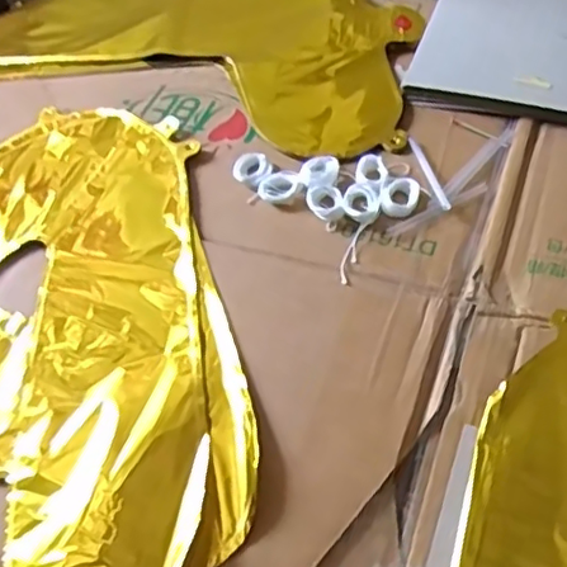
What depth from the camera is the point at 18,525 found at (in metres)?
0.37

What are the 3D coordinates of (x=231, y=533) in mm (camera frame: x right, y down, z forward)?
(-26, 126, 354)

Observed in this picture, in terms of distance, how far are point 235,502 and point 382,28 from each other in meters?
0.42

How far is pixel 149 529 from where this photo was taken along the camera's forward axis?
35.7 cm

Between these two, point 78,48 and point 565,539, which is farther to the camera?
point 78,48

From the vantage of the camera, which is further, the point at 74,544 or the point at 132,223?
the point at 132,223

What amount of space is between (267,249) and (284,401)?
0.12 m

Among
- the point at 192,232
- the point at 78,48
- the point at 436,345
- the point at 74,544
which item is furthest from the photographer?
the point at 78,48

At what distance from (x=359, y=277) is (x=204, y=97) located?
23.3cm

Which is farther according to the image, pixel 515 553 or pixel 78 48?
pixel 78 48

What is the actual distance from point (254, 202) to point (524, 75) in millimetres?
229

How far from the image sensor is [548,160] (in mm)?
495

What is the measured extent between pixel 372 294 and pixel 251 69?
0.846ft

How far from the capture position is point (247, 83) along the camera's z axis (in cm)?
59.1

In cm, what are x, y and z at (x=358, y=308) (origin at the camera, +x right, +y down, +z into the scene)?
(4.6, 1.6, 43.6)

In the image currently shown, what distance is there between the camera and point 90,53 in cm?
65.9

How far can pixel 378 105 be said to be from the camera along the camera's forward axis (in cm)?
55.2

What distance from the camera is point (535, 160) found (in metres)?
0.49

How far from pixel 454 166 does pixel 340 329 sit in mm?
159

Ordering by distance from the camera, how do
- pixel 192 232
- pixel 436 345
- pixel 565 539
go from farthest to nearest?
pixel 192 232 → pixel 436 345 → pixel 565 539

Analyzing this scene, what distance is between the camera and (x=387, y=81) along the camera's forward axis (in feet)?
1.87

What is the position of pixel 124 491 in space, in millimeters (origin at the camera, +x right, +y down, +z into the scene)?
(-83, 110, 376)

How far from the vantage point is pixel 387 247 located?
46.4cm
